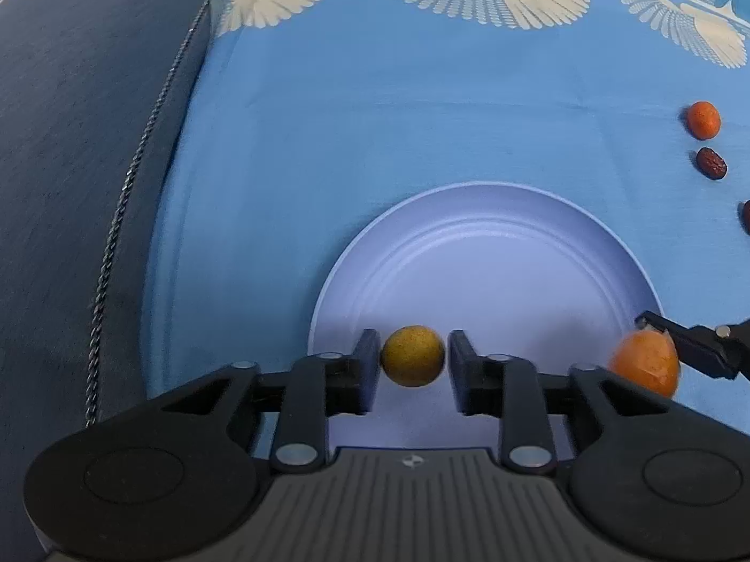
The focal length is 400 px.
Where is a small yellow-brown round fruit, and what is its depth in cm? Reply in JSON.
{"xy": [412, 355], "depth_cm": 13.3}
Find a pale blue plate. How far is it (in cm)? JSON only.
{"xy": [481, 260], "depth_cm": 22.6}
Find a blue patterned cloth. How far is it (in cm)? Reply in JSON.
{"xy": [428, 110], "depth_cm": 28.9}
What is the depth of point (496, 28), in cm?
34.0
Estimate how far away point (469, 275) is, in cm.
22.3
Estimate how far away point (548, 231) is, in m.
0.231
